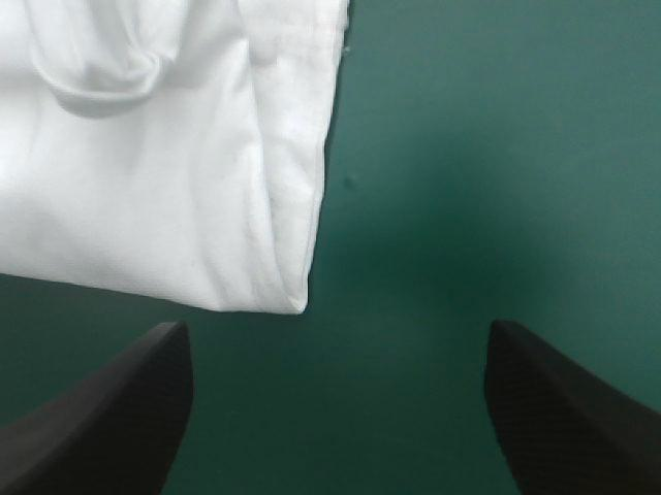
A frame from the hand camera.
The camera sees the T-shirt at (154,175) at a depth of 19.3 centimeters.
The camera sees pixel (178,420) at a depth of 11.3 centimeters.
The camera sees pixel (406,468) at a depth of 19.7 centimeters.
